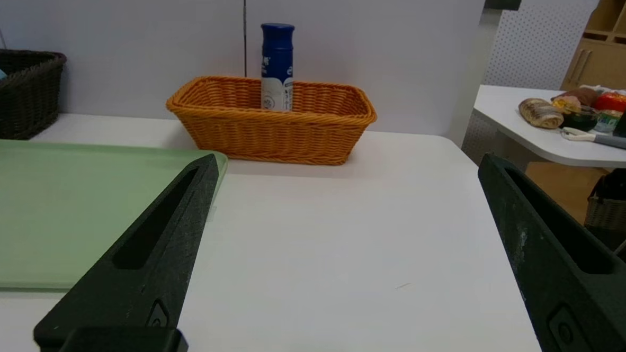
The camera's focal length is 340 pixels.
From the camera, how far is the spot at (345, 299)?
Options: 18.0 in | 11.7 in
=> 11.7 in
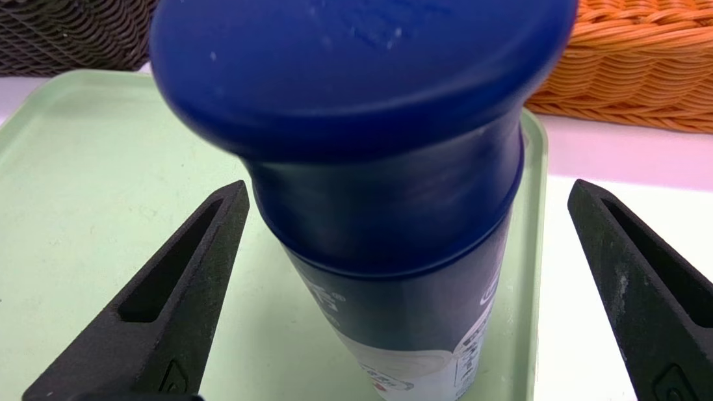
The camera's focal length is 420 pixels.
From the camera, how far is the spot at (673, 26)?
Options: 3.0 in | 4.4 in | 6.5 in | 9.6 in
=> 6.5 in
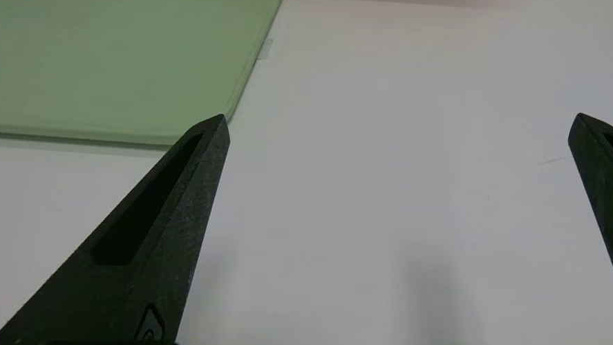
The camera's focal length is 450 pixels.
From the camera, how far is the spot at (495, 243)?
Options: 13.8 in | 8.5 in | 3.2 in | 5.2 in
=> 8.5 in
